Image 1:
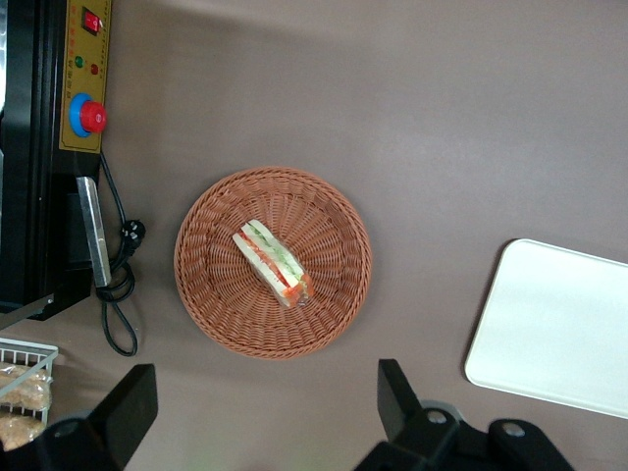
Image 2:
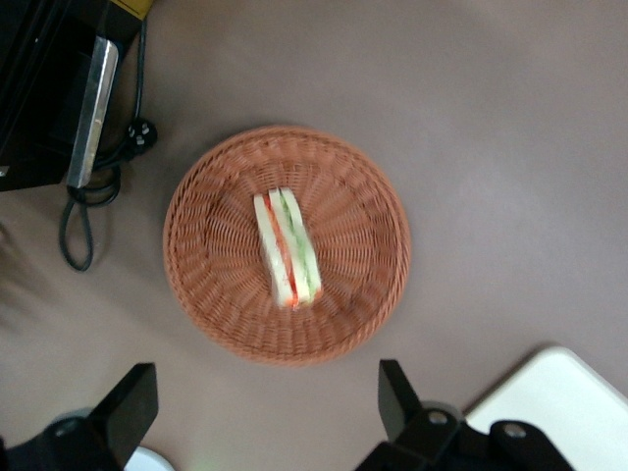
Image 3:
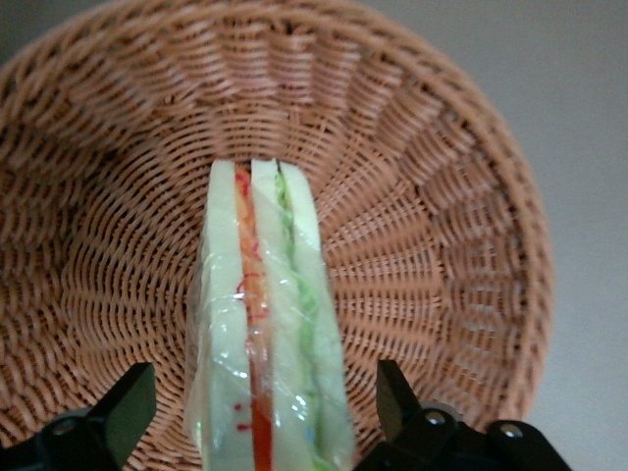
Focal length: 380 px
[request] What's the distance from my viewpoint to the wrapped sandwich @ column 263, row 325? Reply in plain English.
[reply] Maybe 13.7 cm.
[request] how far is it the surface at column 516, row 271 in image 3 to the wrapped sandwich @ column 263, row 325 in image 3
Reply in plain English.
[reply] ~13.2 cm
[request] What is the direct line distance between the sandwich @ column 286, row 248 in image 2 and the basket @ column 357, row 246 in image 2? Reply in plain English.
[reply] Around 11.0 cm, point to point.
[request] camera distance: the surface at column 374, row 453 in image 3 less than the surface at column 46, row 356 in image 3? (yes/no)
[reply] yes
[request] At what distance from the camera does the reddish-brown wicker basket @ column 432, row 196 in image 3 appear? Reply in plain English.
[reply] The camera is 21.1 cm from the reddish-brown wicker basket @ column 432, row 196 in image 3.
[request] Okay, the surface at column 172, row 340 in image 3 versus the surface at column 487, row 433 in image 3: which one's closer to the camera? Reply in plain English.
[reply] That's the surface at column 487, row 433 in image 3.
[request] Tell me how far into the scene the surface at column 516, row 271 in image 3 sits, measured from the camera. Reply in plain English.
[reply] Roughly 19.1 cm.
